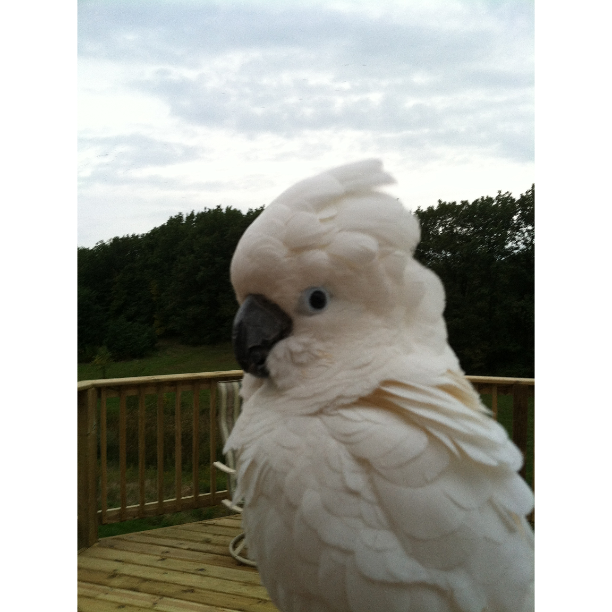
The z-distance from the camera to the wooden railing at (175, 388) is 4.852 m.
